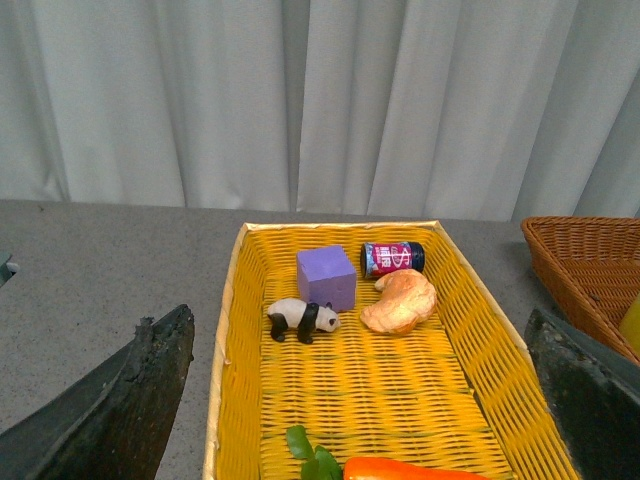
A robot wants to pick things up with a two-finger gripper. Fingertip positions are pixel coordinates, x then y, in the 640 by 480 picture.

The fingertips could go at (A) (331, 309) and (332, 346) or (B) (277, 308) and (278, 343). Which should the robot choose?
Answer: B

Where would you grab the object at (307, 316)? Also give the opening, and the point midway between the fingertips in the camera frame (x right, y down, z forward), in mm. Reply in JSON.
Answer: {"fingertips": [[263, 324], [343, 326]], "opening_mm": 90, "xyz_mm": [-18, 89, 449]}

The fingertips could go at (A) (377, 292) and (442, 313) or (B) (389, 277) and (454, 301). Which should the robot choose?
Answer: A

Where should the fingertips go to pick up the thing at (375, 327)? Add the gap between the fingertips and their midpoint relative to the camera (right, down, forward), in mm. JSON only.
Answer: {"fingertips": [[372, 297], [443, 313]], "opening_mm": 83, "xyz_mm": [103, 70, 470]}

